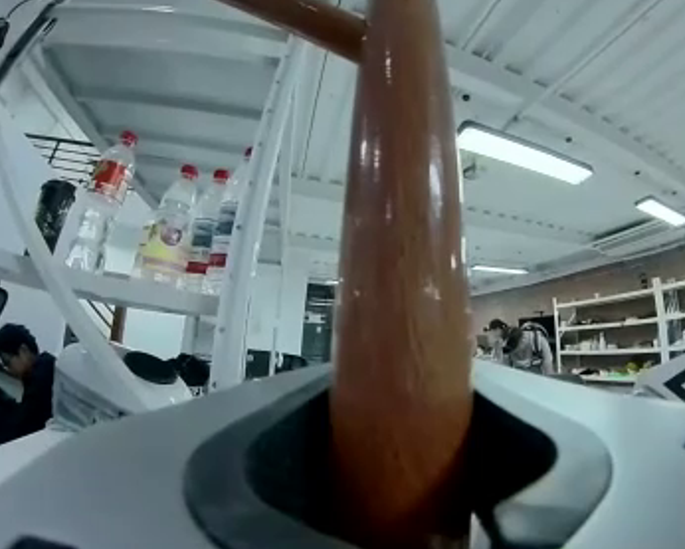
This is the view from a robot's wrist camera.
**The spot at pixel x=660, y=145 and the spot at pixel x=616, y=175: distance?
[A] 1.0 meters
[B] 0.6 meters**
B

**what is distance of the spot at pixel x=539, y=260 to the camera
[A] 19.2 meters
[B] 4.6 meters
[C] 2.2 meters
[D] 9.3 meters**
B

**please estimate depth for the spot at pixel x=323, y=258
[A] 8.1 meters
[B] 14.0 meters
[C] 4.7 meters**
C

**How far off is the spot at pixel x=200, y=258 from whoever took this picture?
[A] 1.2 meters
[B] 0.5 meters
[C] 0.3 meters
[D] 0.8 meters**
B

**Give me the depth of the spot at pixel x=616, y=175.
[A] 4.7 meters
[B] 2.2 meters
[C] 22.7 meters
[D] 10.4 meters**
B

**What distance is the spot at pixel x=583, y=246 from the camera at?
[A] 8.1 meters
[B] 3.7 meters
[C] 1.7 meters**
B

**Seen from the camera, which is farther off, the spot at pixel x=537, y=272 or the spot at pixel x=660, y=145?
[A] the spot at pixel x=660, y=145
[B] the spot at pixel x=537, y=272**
B

